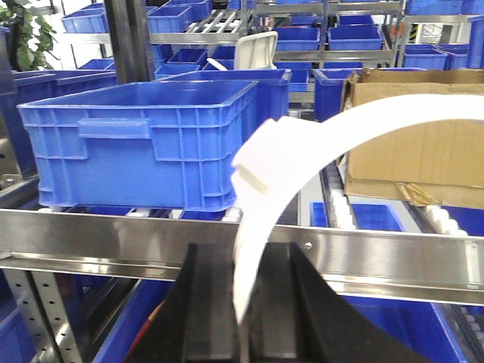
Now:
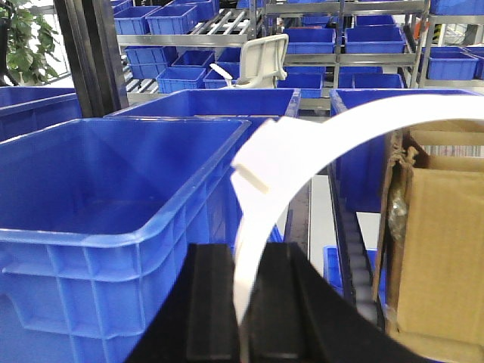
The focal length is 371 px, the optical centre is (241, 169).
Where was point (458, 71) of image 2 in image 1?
[429, 65]
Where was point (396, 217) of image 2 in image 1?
hidden
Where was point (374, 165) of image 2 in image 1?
hidden
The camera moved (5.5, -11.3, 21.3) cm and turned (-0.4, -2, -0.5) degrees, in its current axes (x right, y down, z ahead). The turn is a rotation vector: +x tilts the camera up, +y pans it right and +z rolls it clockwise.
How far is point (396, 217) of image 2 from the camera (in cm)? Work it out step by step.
Same point in image 1: hidden, so can't triangulate
Estimated depth ≈ 33.0 cm
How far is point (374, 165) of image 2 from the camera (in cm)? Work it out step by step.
Same point in image 1: hidden, so can't triangulate
Estimated depth ≈ 62.3 cm
